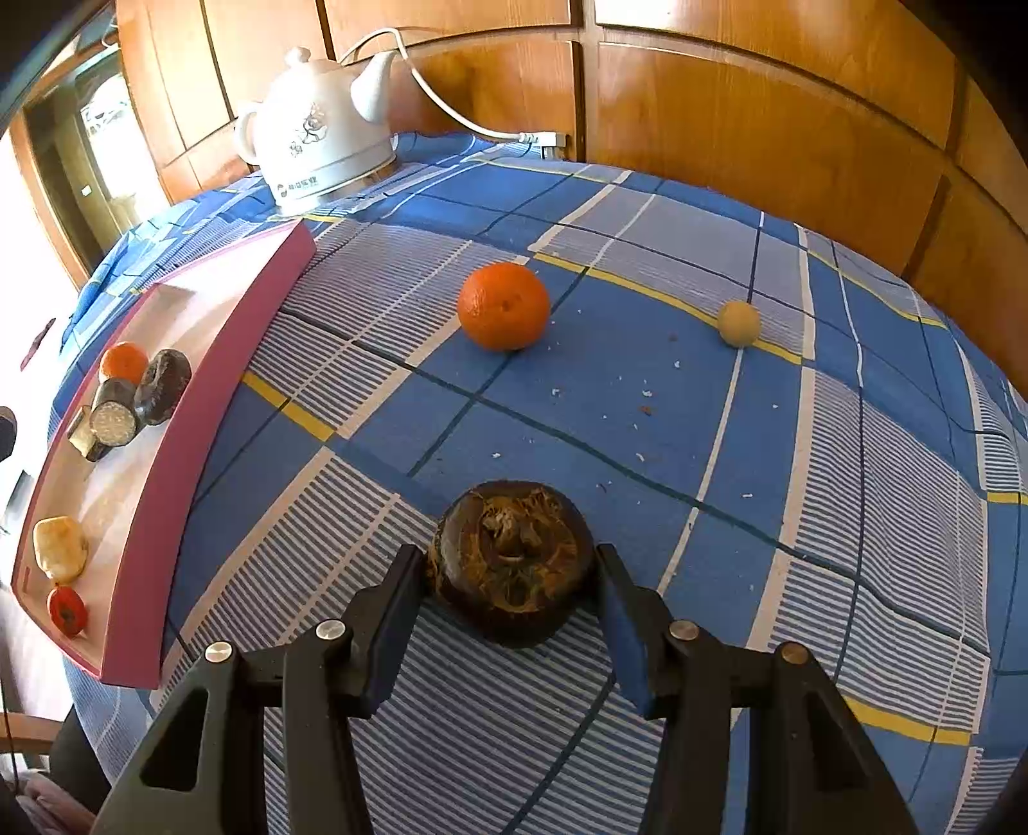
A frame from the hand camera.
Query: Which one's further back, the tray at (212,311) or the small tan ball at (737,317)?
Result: tray
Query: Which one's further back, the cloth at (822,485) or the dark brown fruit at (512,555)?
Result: cloth
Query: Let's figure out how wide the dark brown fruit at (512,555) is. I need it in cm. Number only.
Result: 4.4
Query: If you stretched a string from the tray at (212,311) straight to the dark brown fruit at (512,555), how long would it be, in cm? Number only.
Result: 28.6
